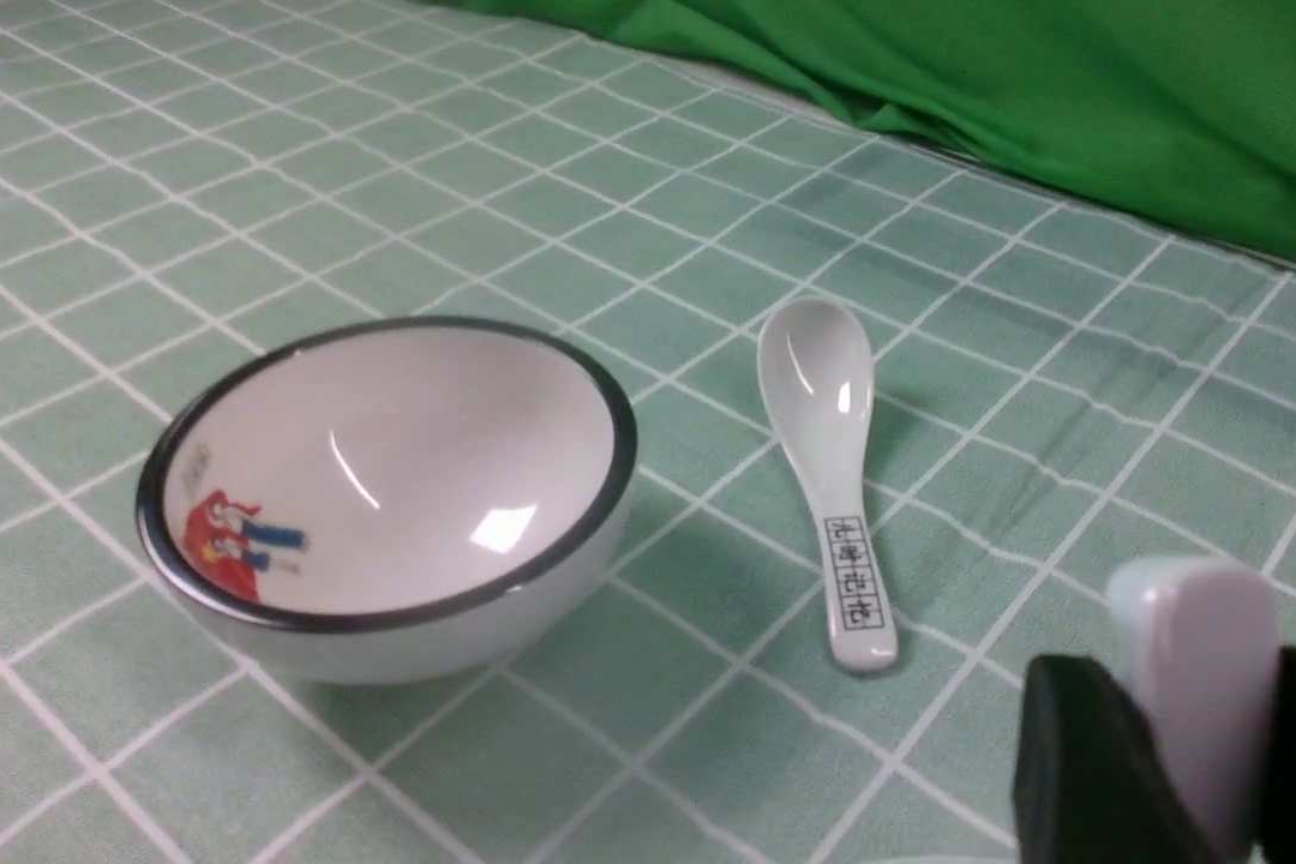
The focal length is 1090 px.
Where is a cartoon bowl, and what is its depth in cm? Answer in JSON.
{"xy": [382, 468], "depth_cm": 29.7}
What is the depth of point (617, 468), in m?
0.262
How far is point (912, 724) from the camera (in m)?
0.270
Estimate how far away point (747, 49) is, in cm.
55.7
